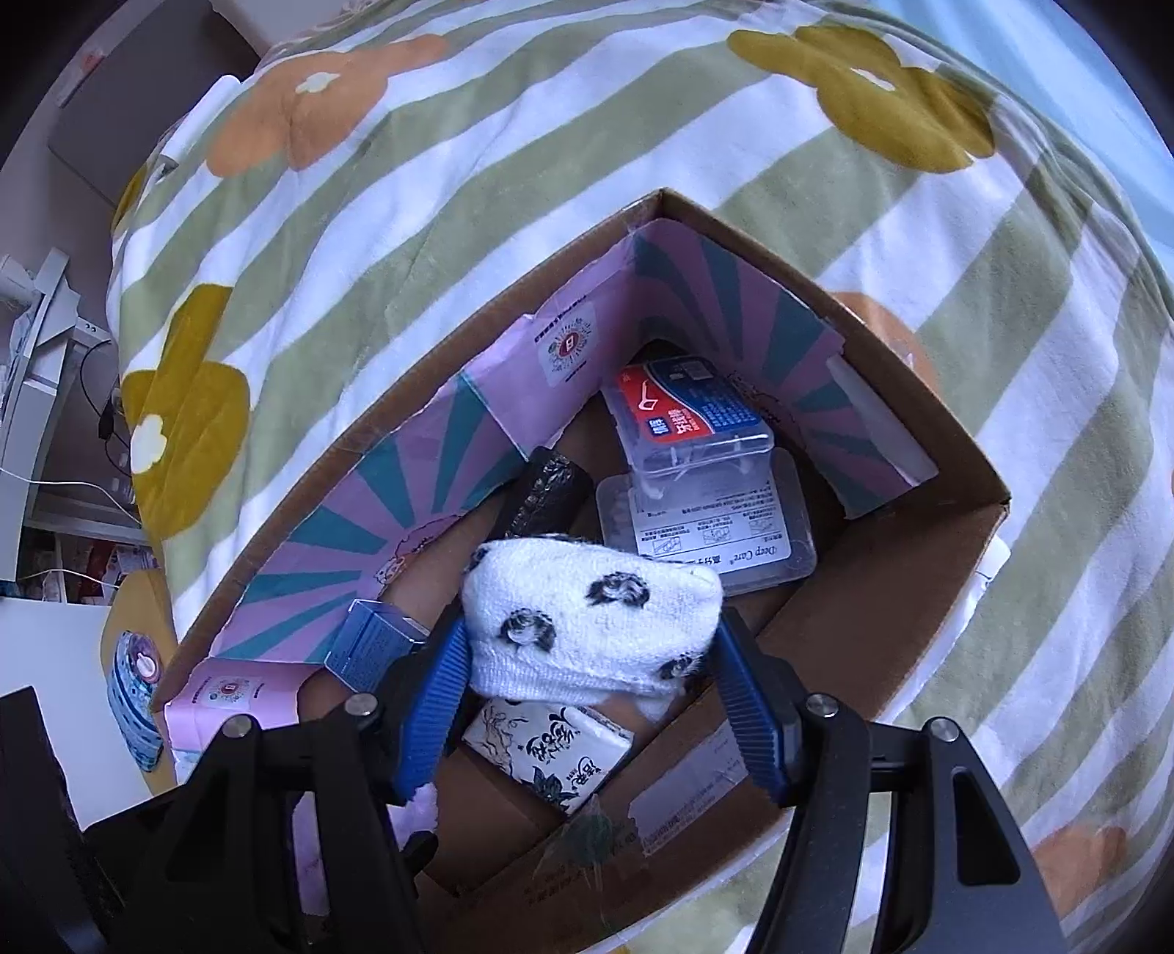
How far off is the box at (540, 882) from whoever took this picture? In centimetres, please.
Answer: 13.0 centimetres
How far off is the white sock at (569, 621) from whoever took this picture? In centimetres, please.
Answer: 10.4 centimetres
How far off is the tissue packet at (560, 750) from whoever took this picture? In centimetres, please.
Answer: 17.1 centimetres
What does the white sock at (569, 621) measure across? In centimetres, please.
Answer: 4.1 centimetres
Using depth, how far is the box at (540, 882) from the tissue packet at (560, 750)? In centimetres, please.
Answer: 6.1 centimetres
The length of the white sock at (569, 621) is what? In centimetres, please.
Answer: 6.3 centimetres
